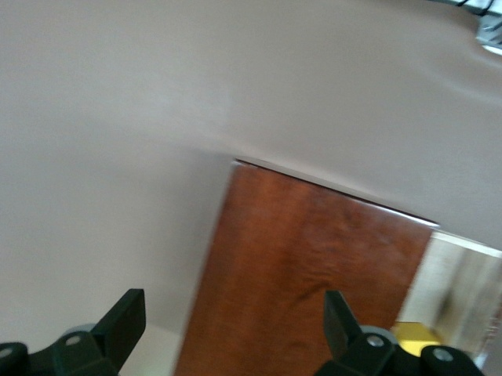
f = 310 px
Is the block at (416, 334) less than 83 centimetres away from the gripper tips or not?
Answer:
yes
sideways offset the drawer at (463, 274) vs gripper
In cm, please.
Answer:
31.7 centimetres to the right
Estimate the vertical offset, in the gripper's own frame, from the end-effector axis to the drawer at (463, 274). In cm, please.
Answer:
8.4 centimetres down
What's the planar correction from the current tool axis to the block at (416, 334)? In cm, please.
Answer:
25.0 centimetres to the right, then 17.2 centimetres down
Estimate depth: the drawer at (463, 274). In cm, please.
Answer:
~44.1 centimetres
